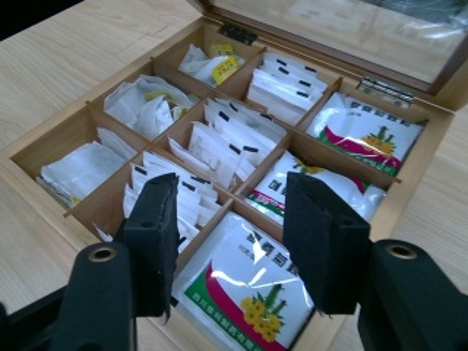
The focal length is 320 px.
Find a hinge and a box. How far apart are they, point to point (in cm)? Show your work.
Hinge: pixel (372, 87), depth: about 23.5 cm
Box: pixel (395, 59), depth: about 20.9 cm
Offset in the image plane: about 1.1 cm
Depth offset = 23.5 - 20.9 = 2.6 cm
Total distance = sqrt(offset in the image plane^2 + depth offset^2) = sqrt(1.1^2 + 2.6^2) = 2.8 cm
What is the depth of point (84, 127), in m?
0.247
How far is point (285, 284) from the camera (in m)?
0.162
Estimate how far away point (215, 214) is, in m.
0.180
